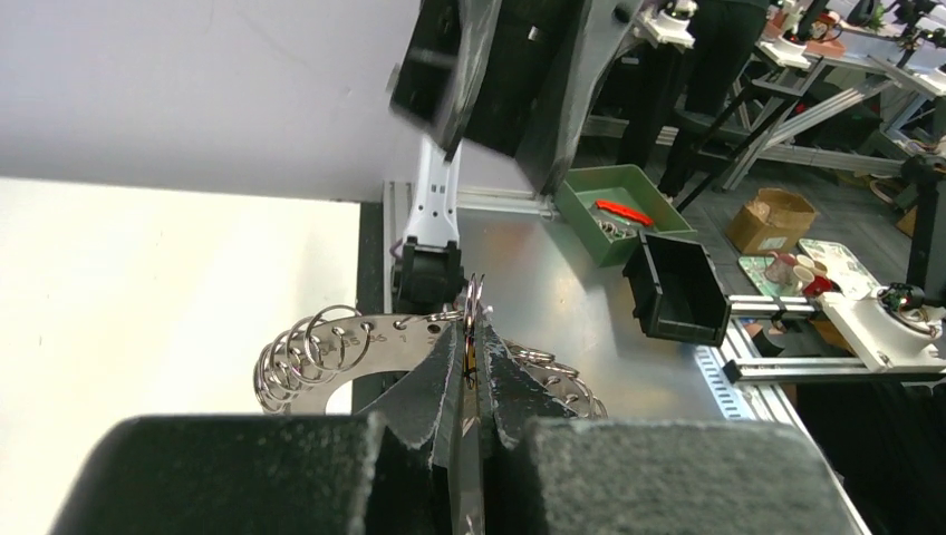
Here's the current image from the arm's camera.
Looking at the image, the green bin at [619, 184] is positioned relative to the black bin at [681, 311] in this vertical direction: up.
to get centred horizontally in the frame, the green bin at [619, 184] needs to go left.
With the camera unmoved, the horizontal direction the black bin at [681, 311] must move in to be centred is left.
